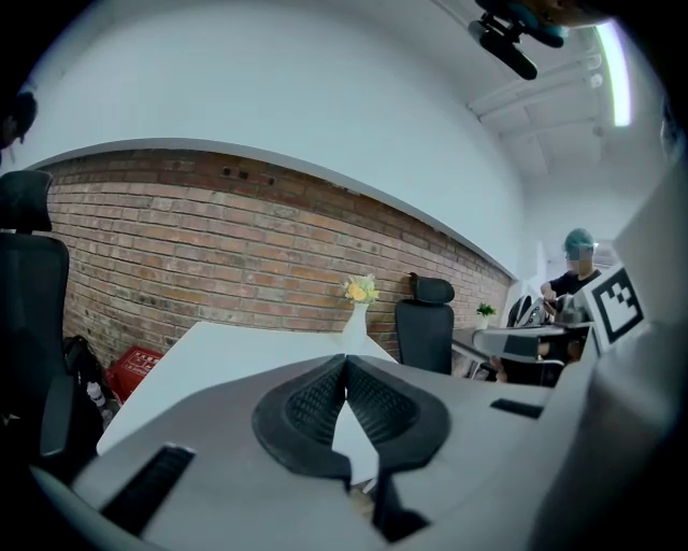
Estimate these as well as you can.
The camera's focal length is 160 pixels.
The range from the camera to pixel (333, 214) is 706 mm.
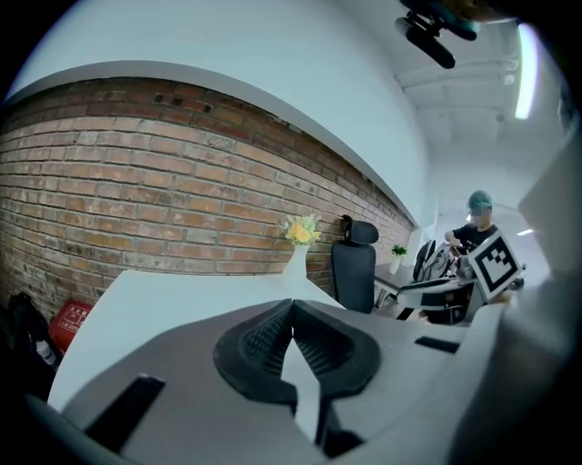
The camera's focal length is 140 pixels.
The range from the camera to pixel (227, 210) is 485 mm.
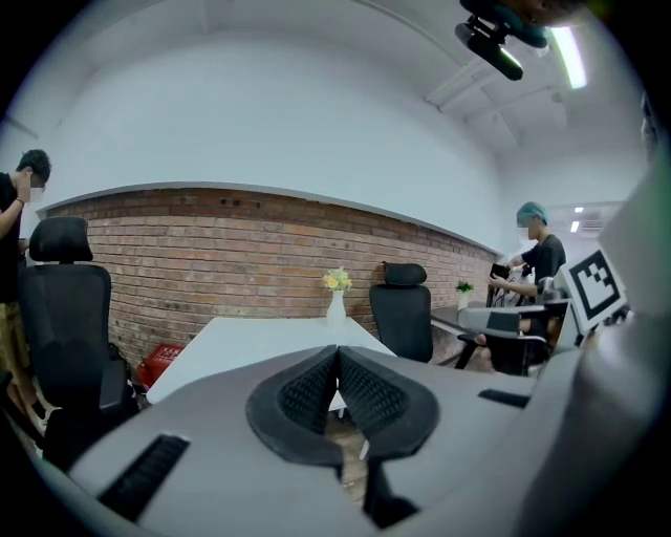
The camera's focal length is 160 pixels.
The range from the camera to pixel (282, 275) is 848 mm.
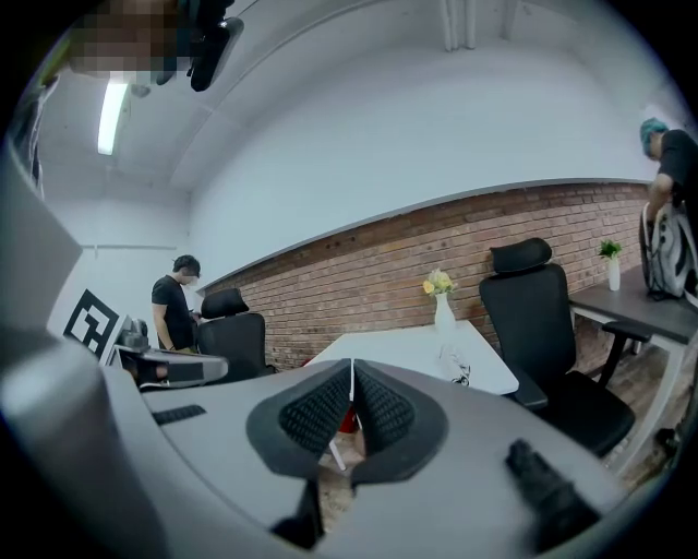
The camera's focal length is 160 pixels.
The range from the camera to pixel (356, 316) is 1090 mm.
